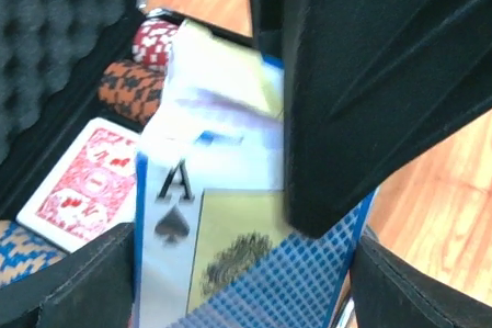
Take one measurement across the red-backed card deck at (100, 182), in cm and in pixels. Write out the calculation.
Actual span ≈ 9.2 cm
Endpoints: (54, 243), (137, 135)
Span in the image = √((137 − 54)² + (243 − 135)²) = 136 px
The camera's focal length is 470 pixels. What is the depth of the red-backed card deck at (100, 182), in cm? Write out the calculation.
Depth = focal length × actual span / span in the image = 470 × 9.2 / 136 = 31.8 cm
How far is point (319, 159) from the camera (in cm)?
11.1
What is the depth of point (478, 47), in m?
0.104
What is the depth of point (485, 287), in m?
0.297
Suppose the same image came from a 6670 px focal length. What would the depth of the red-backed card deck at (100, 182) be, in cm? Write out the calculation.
Depth = focal length × actual span / span in the image = 6670 × 9.2 / 136 = 451.2 cm
